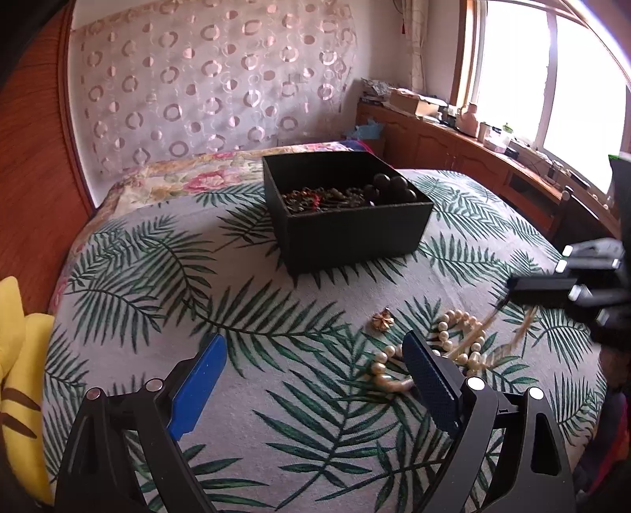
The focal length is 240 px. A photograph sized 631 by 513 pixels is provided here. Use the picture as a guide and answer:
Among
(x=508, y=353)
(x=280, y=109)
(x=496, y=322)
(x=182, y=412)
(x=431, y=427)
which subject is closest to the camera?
(x=182, y=412)

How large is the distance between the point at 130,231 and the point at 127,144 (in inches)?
75.38

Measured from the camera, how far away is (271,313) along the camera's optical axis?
0.554 ft

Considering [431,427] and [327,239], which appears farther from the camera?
[327,239]

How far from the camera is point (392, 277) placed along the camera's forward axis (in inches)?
7.87

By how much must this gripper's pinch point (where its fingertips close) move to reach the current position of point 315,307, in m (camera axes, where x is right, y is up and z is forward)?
(0.001, 0.007, 0.044)

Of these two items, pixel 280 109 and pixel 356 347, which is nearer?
pixel 356 347

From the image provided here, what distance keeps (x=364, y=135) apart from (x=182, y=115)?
1434mm

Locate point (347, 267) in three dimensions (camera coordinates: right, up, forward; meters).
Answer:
(0.027, 0.001, 0.205)

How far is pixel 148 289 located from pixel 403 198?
230mm

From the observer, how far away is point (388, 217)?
178 mm

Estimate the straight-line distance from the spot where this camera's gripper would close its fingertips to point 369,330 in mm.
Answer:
51

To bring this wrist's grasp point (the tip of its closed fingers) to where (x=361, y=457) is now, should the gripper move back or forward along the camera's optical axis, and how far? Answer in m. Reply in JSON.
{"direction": "back", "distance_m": 0.029}

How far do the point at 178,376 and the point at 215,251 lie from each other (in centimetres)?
15.4

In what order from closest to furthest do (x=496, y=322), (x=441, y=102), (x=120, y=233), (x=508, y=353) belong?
(x=508, y=353) < (x=496, y=322) < (x=120, y=233) < (x=441, y=102)

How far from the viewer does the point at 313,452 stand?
0.341 ft

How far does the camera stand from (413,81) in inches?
58.34

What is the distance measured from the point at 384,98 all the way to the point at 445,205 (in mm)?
1921

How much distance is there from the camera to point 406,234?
0.200 m

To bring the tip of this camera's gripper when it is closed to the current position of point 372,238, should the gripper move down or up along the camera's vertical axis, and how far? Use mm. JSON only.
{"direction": "up", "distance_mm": 59}

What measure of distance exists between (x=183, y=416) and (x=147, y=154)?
214.4 centimetres

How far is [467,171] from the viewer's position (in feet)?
3.799

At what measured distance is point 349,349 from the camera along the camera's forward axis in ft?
0.496

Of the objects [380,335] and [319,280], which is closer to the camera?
[380,335]

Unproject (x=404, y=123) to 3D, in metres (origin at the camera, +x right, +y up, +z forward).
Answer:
(0.666, 1.083, 1.491)

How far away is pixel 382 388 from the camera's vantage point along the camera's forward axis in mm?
132

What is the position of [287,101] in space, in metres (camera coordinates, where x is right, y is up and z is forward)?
(-0.225, 1.380, 1.653)
